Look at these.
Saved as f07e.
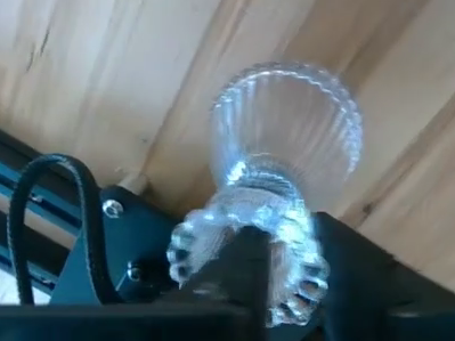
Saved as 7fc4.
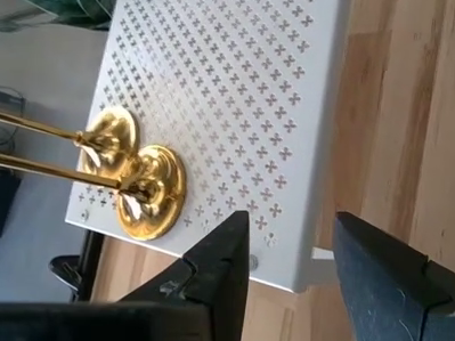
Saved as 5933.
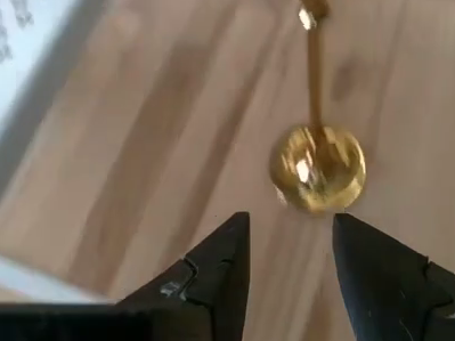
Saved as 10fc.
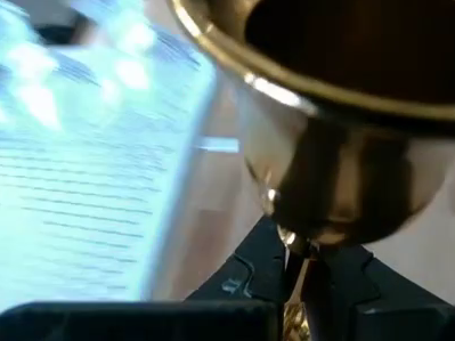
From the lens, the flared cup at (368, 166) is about 2.2 inches away.
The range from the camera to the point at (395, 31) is 3.1 inches.
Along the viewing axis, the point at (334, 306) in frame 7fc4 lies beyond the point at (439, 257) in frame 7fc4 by 1.8 inches.
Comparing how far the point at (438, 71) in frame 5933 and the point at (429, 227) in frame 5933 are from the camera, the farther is the point at (438, 71) in frame 5933.
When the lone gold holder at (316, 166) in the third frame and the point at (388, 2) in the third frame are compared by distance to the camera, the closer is the lone gold holder at (316, 166) in the third frame.
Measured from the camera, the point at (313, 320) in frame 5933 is 9.2 inches away.
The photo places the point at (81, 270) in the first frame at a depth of 8.2 inches.
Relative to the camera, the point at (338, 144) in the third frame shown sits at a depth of 10.4 inches.
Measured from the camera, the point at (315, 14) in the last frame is 3.2 inches away.
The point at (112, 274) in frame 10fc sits 9.0 inches from the camera.
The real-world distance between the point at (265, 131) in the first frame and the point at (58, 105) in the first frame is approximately 4.9 inches.
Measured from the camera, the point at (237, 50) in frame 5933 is 12.7 inches away.
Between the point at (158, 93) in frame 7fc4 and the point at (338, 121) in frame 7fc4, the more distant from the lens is the point at (338, 121) in frame 7fc4.
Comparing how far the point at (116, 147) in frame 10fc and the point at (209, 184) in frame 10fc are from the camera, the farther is the point at (209, 184) in frame 10fc.
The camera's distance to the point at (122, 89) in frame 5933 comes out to 13.1 inches.
